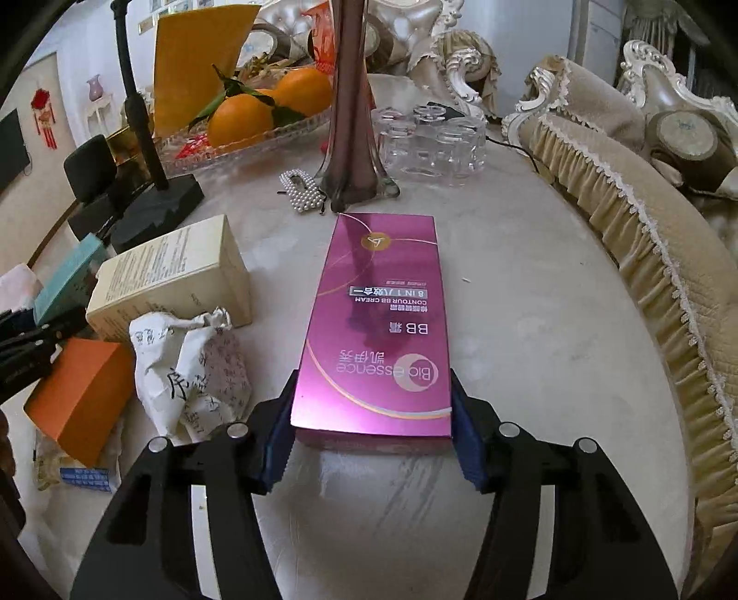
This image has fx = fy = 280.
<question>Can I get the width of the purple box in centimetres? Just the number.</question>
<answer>5.6</answer>
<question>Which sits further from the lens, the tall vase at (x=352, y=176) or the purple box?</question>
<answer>tall vase</answer>
